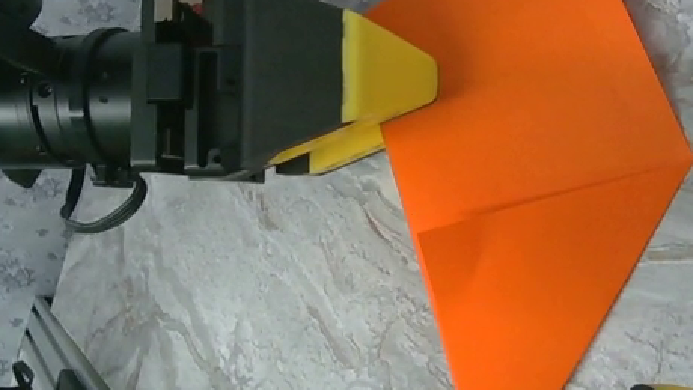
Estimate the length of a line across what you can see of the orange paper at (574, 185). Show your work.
Actual size ≈ 9.2 cm
Opposite edges: (414, 231), (690, 152)
Size in the image = √((690 − 414)² + (231 − 152)²) = 287 px
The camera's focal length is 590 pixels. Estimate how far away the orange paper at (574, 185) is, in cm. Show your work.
Distance = focal length × actual size / size in the image = 590 × 9.2 / 287 = 18.9 cm
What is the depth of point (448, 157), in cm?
21.4
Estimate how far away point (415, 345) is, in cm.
24.2
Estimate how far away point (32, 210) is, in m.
0.725
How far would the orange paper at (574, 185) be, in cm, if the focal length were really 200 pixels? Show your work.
Distance = focal length × actual size / size in the image = 200 × 9.2 / 287 = 6.4 cm
